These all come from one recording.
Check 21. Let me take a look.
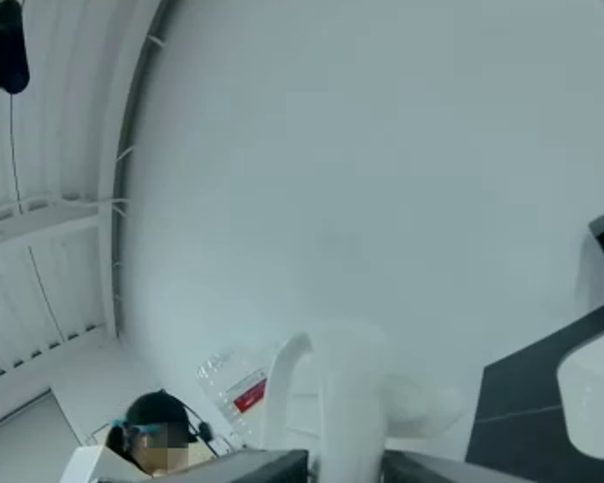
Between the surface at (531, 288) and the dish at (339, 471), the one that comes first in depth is the dish at (339, 471).
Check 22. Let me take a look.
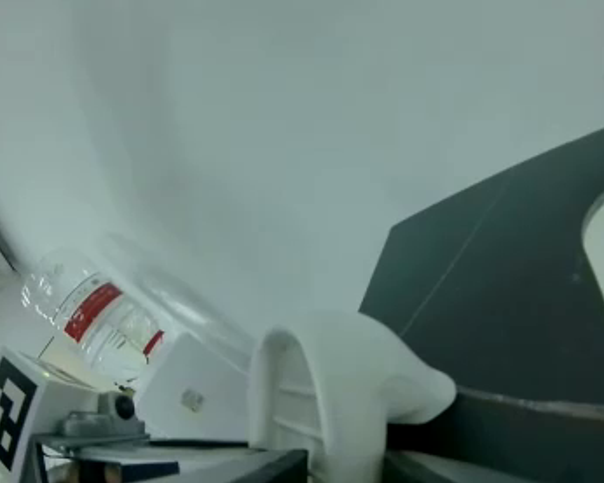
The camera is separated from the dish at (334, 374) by 94 millimeters.
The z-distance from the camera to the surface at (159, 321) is 757 millimeters.
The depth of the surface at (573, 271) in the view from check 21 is 377 millimeters.
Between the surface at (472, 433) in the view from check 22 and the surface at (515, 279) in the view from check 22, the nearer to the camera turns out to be the surface at (472, 433) in the view from check 22.
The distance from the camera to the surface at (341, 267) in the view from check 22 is 415 millimeters.
